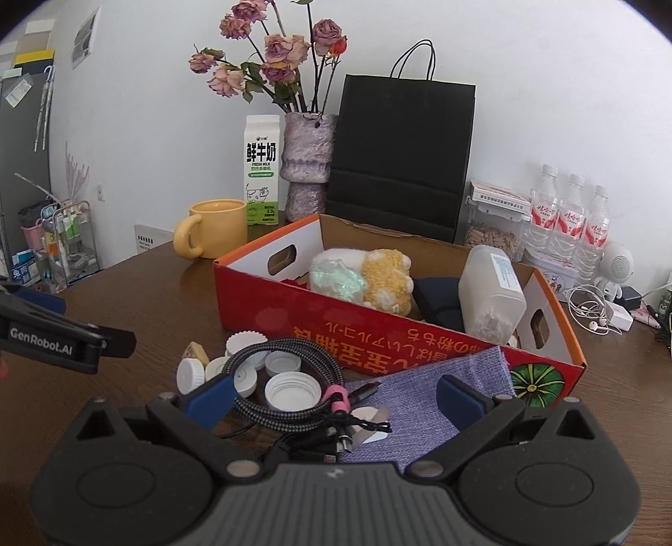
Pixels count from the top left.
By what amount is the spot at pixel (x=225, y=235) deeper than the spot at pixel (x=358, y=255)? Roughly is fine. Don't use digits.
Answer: Seventy-one millimetres.
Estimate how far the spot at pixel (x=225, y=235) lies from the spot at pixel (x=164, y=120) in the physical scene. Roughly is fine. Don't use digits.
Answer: Eight hundred one millimetres.
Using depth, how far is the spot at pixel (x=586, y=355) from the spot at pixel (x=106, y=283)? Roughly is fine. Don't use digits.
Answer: Six hundred seventy-three millimetres.
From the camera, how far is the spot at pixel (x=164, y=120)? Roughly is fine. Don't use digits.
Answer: Eight hundred thirty-eight millimetres.
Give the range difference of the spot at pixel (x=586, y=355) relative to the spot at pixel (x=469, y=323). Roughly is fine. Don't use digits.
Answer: Fifty-six millimetres.
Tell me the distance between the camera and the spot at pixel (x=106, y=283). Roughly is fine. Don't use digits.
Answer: Three hundred sixty-three millimetres.
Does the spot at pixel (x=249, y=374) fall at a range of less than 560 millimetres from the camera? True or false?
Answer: True.
